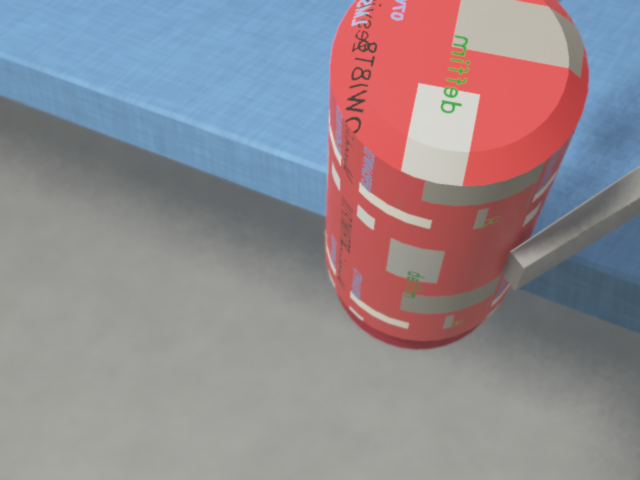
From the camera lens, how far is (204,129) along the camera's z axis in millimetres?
622

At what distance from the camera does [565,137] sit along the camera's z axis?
0.313 meters

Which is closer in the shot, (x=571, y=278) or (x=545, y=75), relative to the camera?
(x=545, y=75)

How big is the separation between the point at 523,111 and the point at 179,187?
1.398m

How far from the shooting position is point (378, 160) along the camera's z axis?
313 millimetres

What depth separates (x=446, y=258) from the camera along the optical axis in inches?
13.91

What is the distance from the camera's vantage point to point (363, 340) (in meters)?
1.467

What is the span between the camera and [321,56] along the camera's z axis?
664mm

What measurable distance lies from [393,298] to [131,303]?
116.2 centimetres

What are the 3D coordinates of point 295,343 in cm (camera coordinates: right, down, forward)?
(-2.7, 11.6, 146.7)

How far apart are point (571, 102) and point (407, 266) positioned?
7.4cm

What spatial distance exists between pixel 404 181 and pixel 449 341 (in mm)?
135

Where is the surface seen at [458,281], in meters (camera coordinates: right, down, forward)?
(0.039, 0.012, 0.372)

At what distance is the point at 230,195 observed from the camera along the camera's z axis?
5.486 feet

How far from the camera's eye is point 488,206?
32.2 cm

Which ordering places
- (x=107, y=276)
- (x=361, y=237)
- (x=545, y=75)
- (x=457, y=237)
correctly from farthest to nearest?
(x=107, y=276)
(x=361, y=237)
(x=457, y=237)
(x=545, y=75)

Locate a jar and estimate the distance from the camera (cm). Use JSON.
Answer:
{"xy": [443, 155], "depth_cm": 30.6}

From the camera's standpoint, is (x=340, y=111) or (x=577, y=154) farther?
(x=577, y=154)
